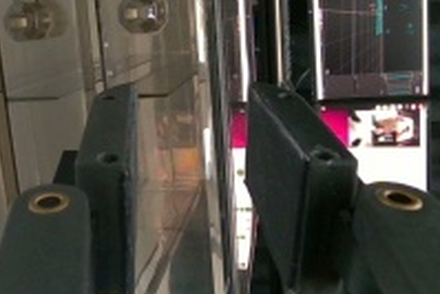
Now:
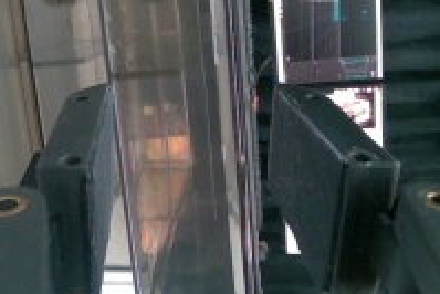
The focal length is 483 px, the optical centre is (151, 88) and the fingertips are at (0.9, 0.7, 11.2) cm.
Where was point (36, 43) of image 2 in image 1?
[9, 77]
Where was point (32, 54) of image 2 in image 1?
[6, 87]
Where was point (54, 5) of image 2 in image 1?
[22, 40]
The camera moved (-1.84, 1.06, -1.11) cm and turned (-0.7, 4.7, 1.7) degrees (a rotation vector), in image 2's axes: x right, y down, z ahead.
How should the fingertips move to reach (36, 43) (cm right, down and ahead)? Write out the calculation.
In image 1: (9, 77)
Lens distortion: small
With the camera's turn undone = (9, 77) rotated by (0.7, -4.7, -1.7) degrees = (-36, 76)
Shift in x = -36 - 36 = -72 px
Pixels from centre = -36 - 151 = -187 px
Depth = (focal length * move right - pixels from centre * move ahead) / shift = (483 * (-1.84) - (-187) * (-1.11)) / (-72) = (-888.72 - 207.57) / (-72) = -1096.29 / (-72) = 15.2 cm
Right of the camera = (x - centre x) * depth / focal length = (36 - 151) * 15.2 / 483 = -3.6 cm
Down from the camera = (y - centre y) * depth / focal length = (43 - 88) * 15.2 / 483 = -1.4 cm
Offset = (right, down, depth) - fingertips = (-3.6, -1.4, 15.2) - (0.9, 0.7, 11.2) = (-4.5, -2.1, 4.0) cm
Between the fingers? no
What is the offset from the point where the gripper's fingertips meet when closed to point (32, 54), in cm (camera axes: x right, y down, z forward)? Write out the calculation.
In image 1: (6, 87)
Lens distortion: small
With the camera's turn undone = (6, 87) rotated by (0.7, -4.7, -1.7) degrees = (-38, 86)
Shift in x = -38 - 32 = -70 px
Pixels from centre = -38 - 151 = -189 px
Depth = (focal length * move right - pixels from centre * move ahead) / shift = (483 * (-1.84) - (-189) * (-1.11)) / (-70) = (-888.72 - 209.79) / (-70) = -1098.51 / (-70) = 15.7 cm
Right of the camera = (x - centre x) * depth / focal length = (32 - 151) * 15.7 / 483 = -3.9 cm
Down from the camera = (y - centre y) * depth / focal length = (54 - 88) * 15.7 / 483 = -1.1 cm
Offset = (right, down, depth) - fingertips = (-3.9, -1.1, 15.7) - (0.9, 0.7, 11.2) = (-4.8, -1.8, 4.5) cm
Between the fingers? no
